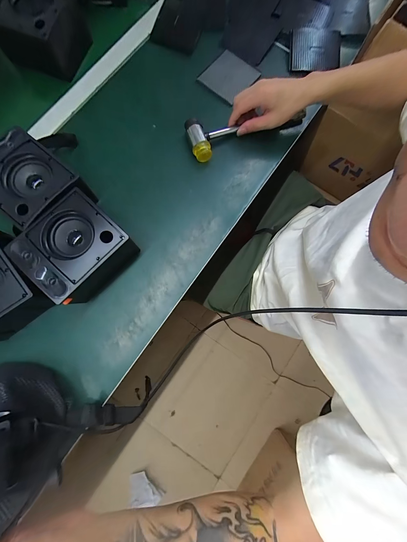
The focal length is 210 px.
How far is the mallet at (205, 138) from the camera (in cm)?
43.7
